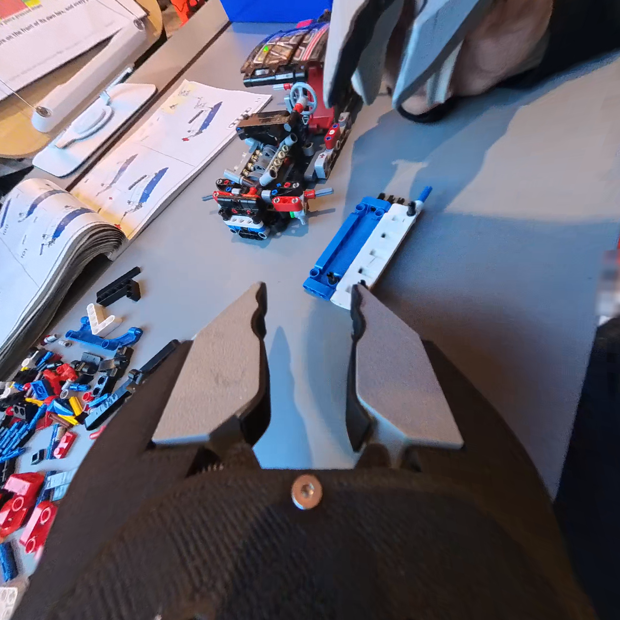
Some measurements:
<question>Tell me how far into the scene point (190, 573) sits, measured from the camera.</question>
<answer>Somewhere near 41 mm.</answer>
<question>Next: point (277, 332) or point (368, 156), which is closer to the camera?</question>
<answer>That's point (277, 332).</answer>
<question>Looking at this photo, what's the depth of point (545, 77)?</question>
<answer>Somewhere near 210 mm.</answer>
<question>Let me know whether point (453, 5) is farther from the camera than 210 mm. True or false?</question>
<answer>False.</answer>
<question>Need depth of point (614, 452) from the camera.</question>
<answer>It's 113 mm away.</answer>
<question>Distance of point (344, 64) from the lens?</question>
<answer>Depth: 125 mm.</answer>
